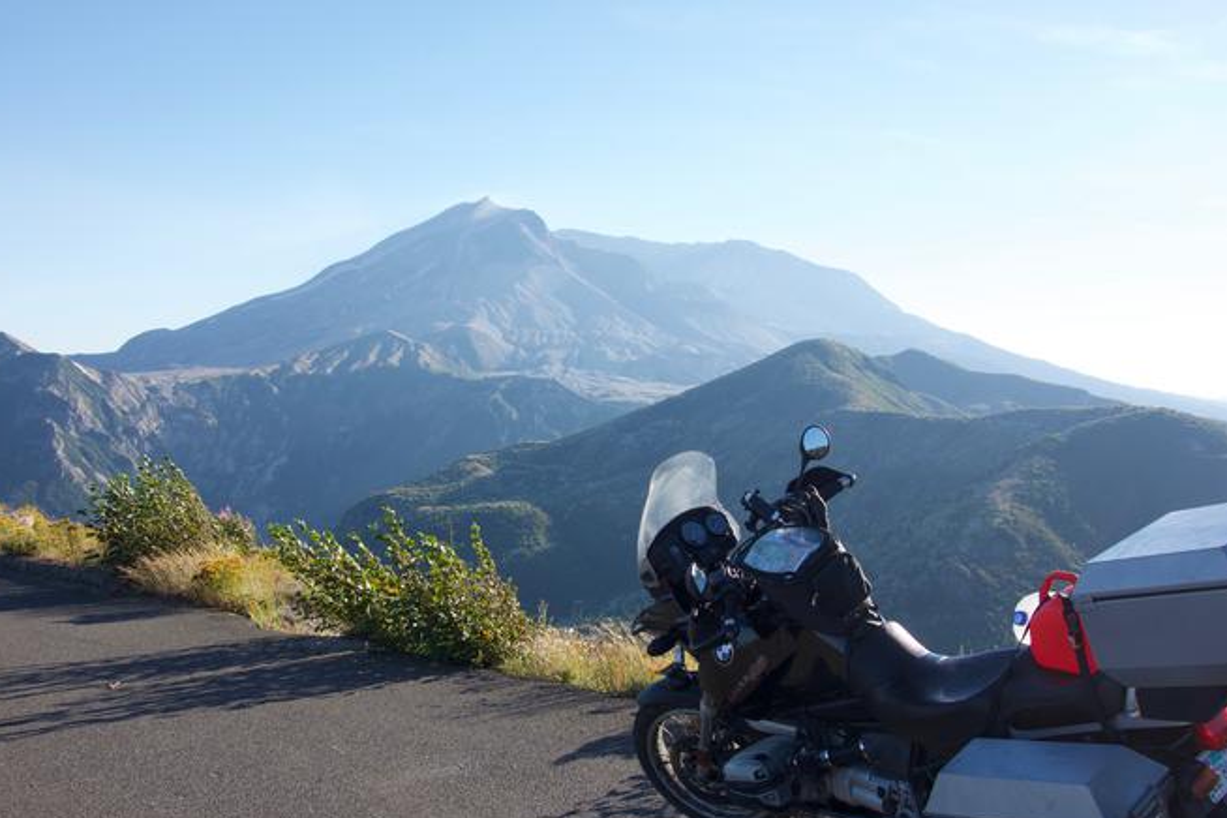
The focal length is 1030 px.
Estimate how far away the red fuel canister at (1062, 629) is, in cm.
310.0
